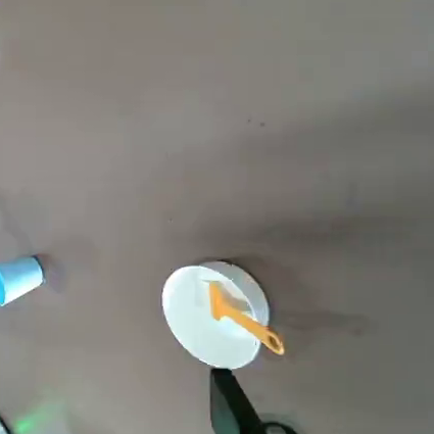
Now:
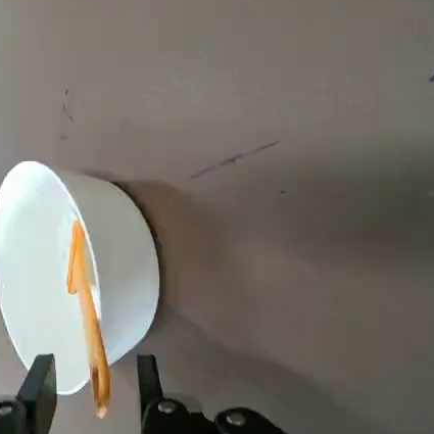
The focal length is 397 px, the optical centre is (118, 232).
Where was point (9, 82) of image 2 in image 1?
[120, 220]
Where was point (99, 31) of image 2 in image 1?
[188, 193]
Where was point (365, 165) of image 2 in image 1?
[336, 234]
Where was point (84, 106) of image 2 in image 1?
[188, 228]
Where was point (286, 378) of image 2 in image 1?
[338, 316]
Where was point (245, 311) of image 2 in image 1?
[311, 297]
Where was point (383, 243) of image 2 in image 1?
[352, 257]
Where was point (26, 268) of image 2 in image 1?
[186, 317]
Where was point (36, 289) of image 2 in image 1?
[195, 326]
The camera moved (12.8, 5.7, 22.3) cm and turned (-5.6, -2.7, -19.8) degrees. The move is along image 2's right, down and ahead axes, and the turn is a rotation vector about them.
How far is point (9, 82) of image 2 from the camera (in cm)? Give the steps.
In image 1: (120, 220)
Lens distortion: small
With the camera's turn undone = (120, 220) rotated by (5.6, 2.7, 19.8) degrees = (149, 186)
Shift in x = 149 − 9 = 140 px
Pixels from centre = 149 − 118 = 31 px
Depth = (focal length × move right − pixels from centre × move ahead) / shift = (397 × 12.8 − 31 × 22.3) / 140 = (5081.6 − 691.3) / 140 = 4390.3 / 140 = 31.4 cm
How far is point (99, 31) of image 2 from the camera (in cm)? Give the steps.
In image 1: (188, 193)
Lens distortion: small
With the camera's turn undone = (188, 193) rotated by (5.6, 2.7, 19.8) degrees = (224, 184)
Shift in y = 184 − 31 = 153 px
Pixels from centre = 184 − 232 = -48 px
Depth = (focal length × move down − pixels from centre × move ahead) / shift = (397 × 5.7 − (-48) × 22.3) / 153 = (2262.9 − (-1070.4)) / 153 = 3333.3 / 153 = 21.8 cm
